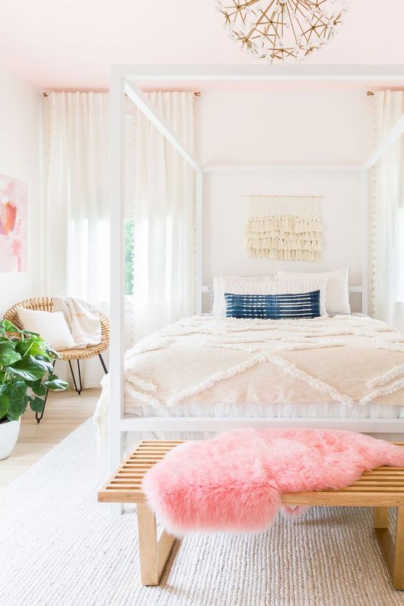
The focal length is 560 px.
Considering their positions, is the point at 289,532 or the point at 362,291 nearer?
the point at 289,532

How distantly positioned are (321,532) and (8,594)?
1.11 metres

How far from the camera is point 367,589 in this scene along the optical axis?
171 centimetres

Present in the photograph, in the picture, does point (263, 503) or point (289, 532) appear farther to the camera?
point (289, 532)

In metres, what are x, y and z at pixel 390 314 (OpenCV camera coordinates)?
(1.50, 0.09, 4.45)

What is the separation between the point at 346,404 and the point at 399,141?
302 centimetres

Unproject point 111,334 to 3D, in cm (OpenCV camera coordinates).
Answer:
(-37, 13, 227)

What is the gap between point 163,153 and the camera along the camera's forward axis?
4.62 meters

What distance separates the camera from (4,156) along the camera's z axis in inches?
163

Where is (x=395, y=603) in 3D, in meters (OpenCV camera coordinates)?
(0.57, 0.88, 1.64)

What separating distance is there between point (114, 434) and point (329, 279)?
2.47m

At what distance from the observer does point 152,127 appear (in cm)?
466

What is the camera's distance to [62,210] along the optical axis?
4.73 m

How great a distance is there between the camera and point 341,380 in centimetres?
225

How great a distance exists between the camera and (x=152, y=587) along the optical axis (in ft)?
5.72

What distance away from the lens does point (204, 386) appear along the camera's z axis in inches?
89.6

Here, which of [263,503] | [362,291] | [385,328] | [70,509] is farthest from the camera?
[362,291]

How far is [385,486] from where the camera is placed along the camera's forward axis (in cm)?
172

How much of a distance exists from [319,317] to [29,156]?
2.67m

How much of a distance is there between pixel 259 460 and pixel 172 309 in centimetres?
295

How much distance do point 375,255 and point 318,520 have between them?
2.84 metres

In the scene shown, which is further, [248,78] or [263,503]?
[248,78]

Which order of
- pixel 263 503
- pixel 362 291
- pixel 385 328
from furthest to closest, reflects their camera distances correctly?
pixel 362 291 → pixel 385 328 → pixel 263 503
